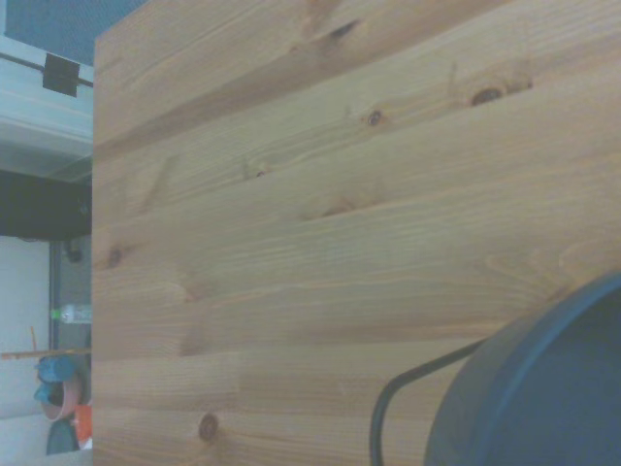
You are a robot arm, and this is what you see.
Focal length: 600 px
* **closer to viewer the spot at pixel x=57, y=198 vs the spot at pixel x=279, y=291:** The spot at pixel x=279, y=291
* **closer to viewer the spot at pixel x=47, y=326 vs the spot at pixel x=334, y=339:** The spot at pixel x=334, y=339
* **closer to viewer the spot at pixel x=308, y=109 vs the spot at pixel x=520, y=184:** The spot at pixel x=520, y=184
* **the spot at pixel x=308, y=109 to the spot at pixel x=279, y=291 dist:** 5 in
